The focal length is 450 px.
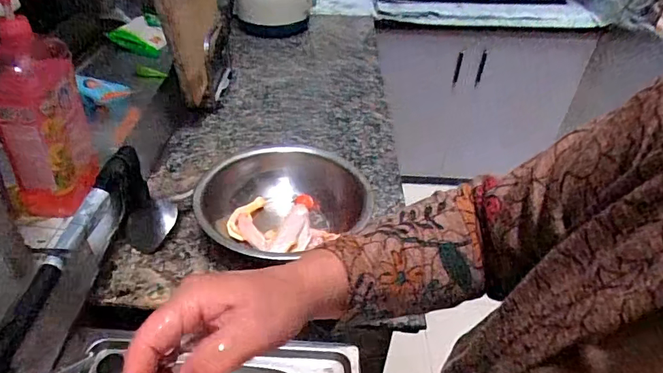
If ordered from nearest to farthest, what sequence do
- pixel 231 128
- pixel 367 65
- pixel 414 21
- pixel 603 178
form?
pixel 603 178, pixel 231 128, pixel 367 65, pixel 414 21

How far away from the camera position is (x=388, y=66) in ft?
5.63

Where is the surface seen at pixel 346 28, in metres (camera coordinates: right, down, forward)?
(0.045, -0.552, 1.630)

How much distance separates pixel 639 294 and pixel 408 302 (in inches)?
6.49

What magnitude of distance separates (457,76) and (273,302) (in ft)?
5.55

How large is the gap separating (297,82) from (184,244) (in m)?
0.62

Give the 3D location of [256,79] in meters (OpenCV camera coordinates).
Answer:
(-0.205, -0.285, 1.213)

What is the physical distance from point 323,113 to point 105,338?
69.5 centimetres

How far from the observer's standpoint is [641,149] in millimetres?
263

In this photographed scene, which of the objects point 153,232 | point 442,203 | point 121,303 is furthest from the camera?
point 153,232

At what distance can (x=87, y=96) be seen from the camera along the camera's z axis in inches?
30.32

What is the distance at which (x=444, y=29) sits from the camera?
1.72 metres

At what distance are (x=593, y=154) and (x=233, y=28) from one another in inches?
50.57

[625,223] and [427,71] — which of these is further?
[427,71]

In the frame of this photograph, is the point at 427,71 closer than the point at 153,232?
No

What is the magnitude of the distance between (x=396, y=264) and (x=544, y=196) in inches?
4.33

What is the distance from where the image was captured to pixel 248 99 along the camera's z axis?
3.686ft

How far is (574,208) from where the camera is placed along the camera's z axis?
306mm

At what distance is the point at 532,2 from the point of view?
1.73 metres

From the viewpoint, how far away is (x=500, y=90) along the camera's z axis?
6.171 feet

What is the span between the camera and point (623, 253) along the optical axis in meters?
0.24

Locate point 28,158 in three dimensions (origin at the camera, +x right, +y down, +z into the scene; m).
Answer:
(-0.370, -0.034, 0.519)
